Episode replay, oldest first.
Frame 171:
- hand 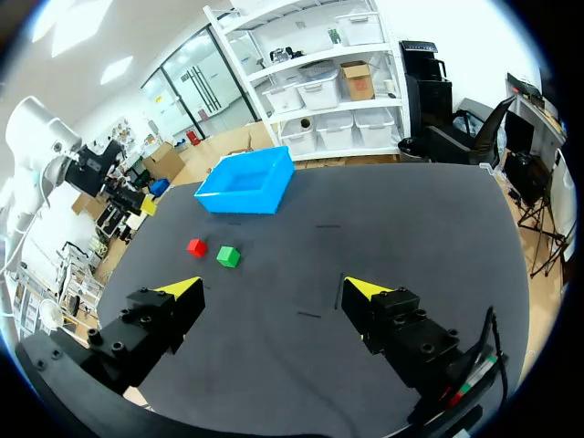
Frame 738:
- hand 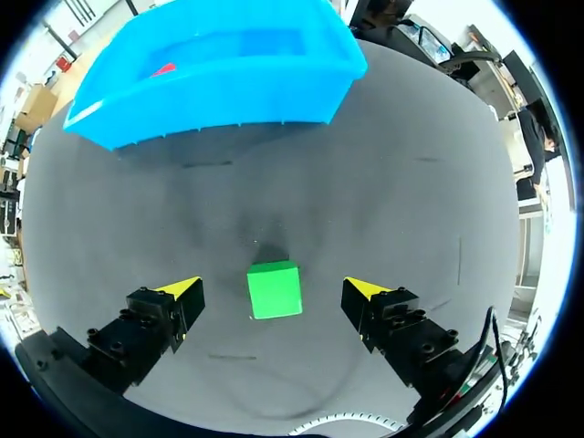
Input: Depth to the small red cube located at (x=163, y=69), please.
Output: 4.2 inches
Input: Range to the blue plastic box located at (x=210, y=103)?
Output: 4.1 inches
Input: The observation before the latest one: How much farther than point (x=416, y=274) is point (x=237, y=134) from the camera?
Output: 115.0 inches
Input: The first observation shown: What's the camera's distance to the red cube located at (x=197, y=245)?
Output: 16.0 inches
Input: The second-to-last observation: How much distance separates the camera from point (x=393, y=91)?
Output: 40.7 inches
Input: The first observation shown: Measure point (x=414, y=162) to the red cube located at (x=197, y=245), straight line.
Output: 51.7 inches
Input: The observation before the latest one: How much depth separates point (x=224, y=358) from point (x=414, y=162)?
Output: 31.6 inches
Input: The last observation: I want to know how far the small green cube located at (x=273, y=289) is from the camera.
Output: 3.9 inches
